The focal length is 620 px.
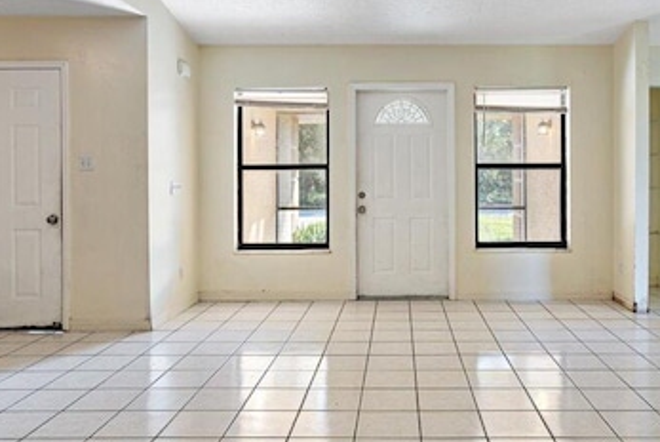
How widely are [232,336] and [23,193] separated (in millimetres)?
1984

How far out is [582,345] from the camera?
13.9ft

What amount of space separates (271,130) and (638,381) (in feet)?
13.3

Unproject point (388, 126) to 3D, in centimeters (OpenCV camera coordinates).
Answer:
(59, -93, 604)

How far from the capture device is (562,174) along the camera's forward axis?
590 centimetres

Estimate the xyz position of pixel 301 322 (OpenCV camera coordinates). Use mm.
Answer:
(-215, 823, 5235)

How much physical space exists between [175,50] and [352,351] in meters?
3.04

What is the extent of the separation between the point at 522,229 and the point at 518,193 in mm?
361

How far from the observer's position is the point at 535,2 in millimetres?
4712

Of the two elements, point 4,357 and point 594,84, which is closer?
point 4,357

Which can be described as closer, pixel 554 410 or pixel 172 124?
pixel 554 410

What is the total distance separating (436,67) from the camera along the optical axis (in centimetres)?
588

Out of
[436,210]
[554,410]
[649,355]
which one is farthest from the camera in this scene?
[436,210]

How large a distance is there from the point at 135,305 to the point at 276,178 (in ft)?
6.13

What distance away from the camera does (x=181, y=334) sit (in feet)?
16.3

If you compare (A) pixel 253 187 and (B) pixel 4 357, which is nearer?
(B) pixel 4 357

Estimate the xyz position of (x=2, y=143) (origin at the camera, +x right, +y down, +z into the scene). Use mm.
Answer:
(-2519, -617, 5151)

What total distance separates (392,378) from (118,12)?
329 cm

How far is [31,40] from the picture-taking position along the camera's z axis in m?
5.04

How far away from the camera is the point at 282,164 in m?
6.25

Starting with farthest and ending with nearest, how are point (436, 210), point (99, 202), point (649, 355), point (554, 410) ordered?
point (436, 210)
point (99, 202)
point (649, 355)
point (554, 410)

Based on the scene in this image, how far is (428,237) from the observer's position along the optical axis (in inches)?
239

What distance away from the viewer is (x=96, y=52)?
4.99m
